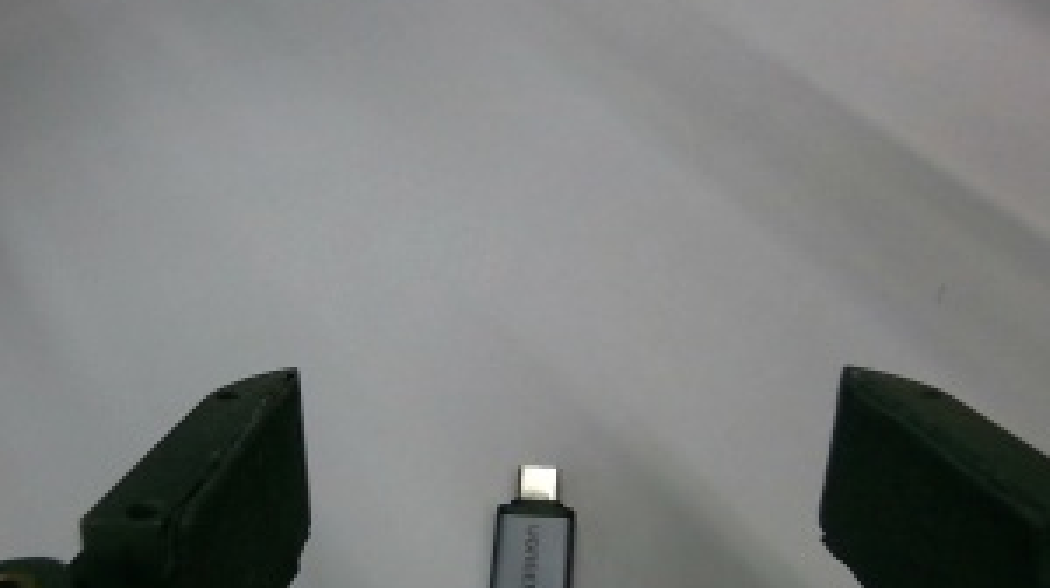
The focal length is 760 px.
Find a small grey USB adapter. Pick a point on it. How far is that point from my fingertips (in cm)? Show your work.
Where the fingertips would meet: pixel (562, 425), depth ≈ 11.2 cm
Small grey USB adapter: pixel (533, 523), depth ≈ 13.9 cm
Forward = object depth − fingertip depth = 13.9 − 11.2 = 2.7 cm
Right of the fingertips ≈ -0.3 cm
Down from the fingertips ≈ 2.0 cm
Straight-line distance = √(forward² + right² + down²) = √(2.7² + (-0.3)² + 2.0²) = 3.4 cm
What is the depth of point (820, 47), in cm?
18.3
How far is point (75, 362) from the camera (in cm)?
17.1
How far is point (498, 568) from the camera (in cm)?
13.7
